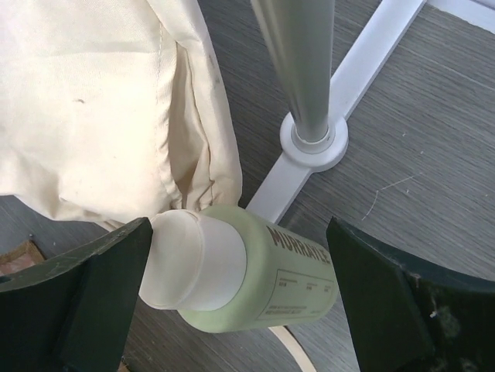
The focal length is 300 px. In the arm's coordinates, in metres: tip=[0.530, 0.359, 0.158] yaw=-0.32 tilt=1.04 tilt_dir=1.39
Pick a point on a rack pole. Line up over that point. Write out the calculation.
Rack pole: pixel (298, 70)
Going straight down, the gripper lands at: (238, 225)
Offset right in the image ≈ 0.033 m
Offset up in the image ≈ 0.055 m
Image right, in the arm's axes = (cos(yaw), sin(yaw)) = (cos(-0.32), sin(-0.32)) = (0.949, -0.315)
Image up, in the arm's axes = (-sin(yaw), cos(yaw)) = (0.315, 0.949)
Move = offset right · image right + offset up · image up = 0.033 · (0.949, -0.315) + 0.055 · (0.315, 0.949) = (0.049, 0.042) m
Goal = tip + move = (0.530, 0.359) + (0.049, 0.042) = (0.579, 0.401) m
Distance to move = √(0.049² + 0.042²) = 0.065 m
Already lined up (within 0.02 m)? 0.065 ≥ 0.02, so no
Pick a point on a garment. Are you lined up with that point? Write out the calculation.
Garment: pixel (93, 101)
Going straight down, the gripper lands at: (238, 225)
Offset right in the image ≈ -0.084 m
Offset up in the image ≈ 0.071 m
Image right, in the arm's axes = (cos(yaw), sin(yaw)) = (cos(-0.32), sin(-0.32)) = (0.949, -0.315)
Image up, in the arm's axes = (-sin(yaw), cos(yaw)) = (0.315, 0.949)
Move = offset right · image right + offset up · image up = -0.084 · (0.949, -0.315) + 0.071 · (0.315, 0.949) = (-0.057, 0.094) m
Goal = tip + move = (0.530, 0.359) + (-0.057, 0.094) = (0.473, 0.453) m
Distance to move = √((-0.057)² + 0.094²) = 0.110 m
Lined up (within 0.02 m)? 0.110 ≥ 0.02, so no
